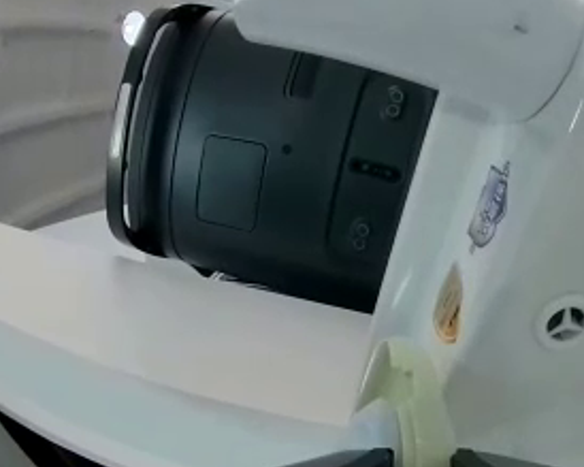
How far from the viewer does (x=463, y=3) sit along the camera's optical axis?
84mm

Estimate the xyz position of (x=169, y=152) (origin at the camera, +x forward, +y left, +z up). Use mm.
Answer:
(638, 229, 150)

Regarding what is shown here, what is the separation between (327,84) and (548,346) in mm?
536

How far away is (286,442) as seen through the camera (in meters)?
0.366

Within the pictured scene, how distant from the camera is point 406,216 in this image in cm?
19.2

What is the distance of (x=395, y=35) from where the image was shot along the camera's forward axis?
0.099 meters

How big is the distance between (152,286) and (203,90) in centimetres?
34.5

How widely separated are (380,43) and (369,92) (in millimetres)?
458

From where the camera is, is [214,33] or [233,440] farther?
[214,33]

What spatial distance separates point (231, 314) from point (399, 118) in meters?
0.411

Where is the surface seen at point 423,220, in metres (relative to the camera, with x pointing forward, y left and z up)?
(0.177, -0.074, 0.009)

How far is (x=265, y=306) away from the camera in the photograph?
54.7 centimetres

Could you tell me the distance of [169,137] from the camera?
63.4cm

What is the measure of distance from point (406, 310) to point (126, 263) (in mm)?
593

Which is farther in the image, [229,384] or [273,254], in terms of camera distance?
[273,254]

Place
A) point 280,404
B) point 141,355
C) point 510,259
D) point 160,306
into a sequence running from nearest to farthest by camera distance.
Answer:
1. point 510,259
2. point 280,404
3. point 141,355
4. point 160,306

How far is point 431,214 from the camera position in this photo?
0.171m

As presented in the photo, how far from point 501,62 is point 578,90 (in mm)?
26

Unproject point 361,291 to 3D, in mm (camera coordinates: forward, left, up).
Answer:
(578, -122, -103)

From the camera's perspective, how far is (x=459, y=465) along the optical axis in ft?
0.235

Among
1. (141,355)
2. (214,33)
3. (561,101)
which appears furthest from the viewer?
(214,33)

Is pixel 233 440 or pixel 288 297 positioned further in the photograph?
pixel 288 297

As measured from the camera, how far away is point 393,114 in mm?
511
